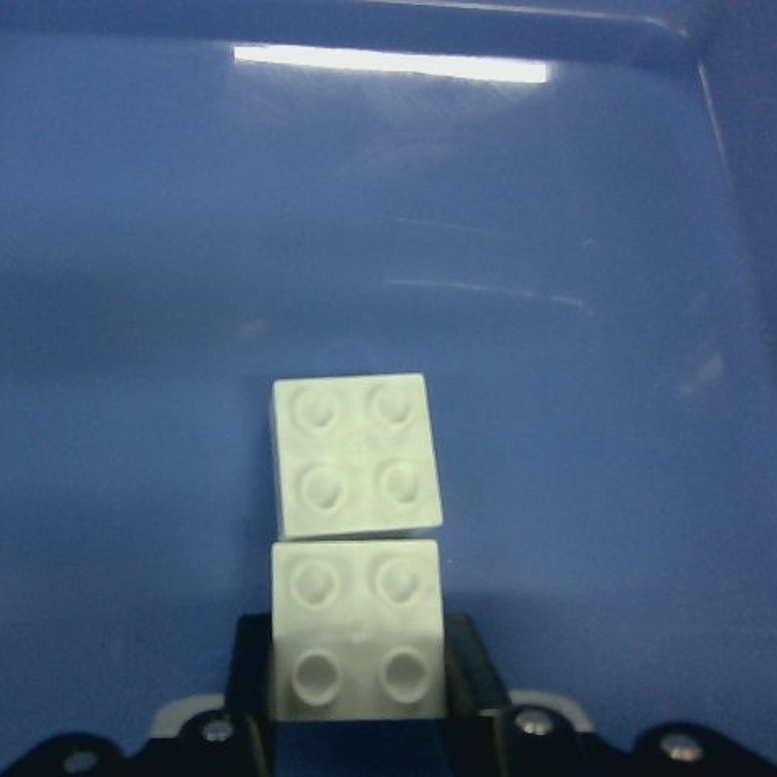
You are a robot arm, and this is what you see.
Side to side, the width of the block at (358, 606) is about 3 cm.
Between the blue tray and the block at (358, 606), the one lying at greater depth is the blue tray.
